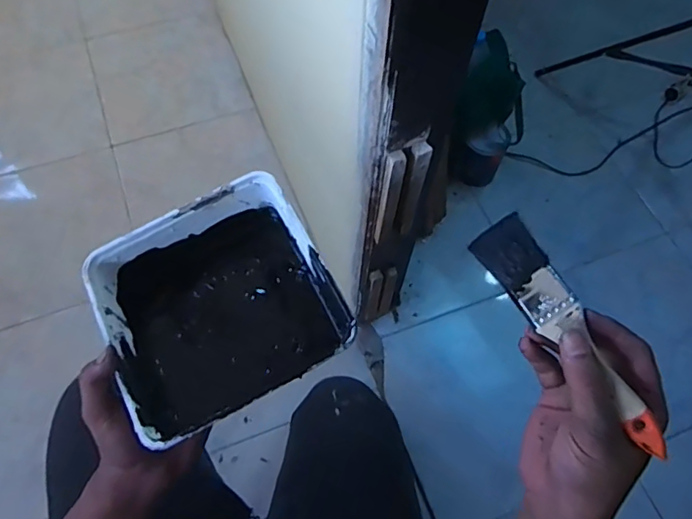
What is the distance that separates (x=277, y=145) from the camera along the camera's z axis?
128.8 cm

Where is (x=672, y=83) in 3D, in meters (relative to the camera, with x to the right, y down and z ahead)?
(0.887, -0.477, 1.384)

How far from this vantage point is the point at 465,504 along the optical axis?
0.938 m

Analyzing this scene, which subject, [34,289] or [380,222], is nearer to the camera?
[380,222]

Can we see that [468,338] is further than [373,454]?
Yes

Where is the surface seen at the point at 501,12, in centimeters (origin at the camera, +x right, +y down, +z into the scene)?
(45.8, -72.8, 151.6)

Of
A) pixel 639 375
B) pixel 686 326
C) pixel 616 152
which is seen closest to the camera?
pixel 639 375

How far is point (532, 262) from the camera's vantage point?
0.357 metres

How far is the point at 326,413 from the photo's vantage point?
2.723 ft

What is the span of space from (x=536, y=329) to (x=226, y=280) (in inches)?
12.22

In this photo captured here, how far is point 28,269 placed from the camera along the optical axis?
1.155 m

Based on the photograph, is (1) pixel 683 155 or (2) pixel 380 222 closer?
(2) pixel 380 222

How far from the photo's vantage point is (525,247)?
0.360m

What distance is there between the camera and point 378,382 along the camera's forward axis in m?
1.048

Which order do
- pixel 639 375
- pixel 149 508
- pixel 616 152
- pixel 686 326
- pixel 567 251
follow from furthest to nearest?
pixel 616 152, pixel 567 251, pixel 686 326, pixel 149 508, pixel 639 375

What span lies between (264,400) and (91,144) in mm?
772

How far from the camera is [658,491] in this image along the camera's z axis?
1.016 m

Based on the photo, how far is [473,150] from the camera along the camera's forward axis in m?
1.166

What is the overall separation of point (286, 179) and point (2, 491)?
845 mm

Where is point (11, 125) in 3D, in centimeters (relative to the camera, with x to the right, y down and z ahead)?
(-84.7, -33.9, 133.4)

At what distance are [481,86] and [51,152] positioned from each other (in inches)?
40.64

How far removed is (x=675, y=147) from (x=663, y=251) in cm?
32.5

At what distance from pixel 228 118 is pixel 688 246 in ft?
3.852
